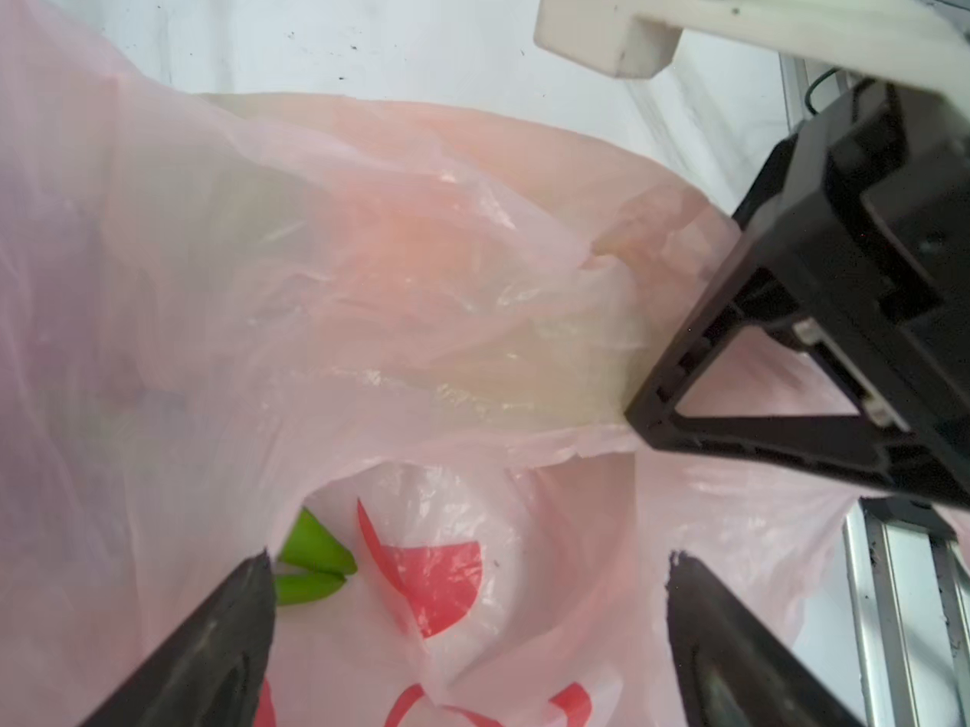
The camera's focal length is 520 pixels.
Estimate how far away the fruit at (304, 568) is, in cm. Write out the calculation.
Actual size ~ 2.1 cm
Opposite edges: (283, 547), (331, 595)
Apparent size = sqrt((331 - 283)**2 + (595 - 547)**2) = 68 px
Depth = focal length * actual size / apparent size = 520 * 2.1 / 68 = 16.1 cm
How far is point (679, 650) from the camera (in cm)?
9.2
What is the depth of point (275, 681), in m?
0.151
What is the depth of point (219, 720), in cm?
7.9
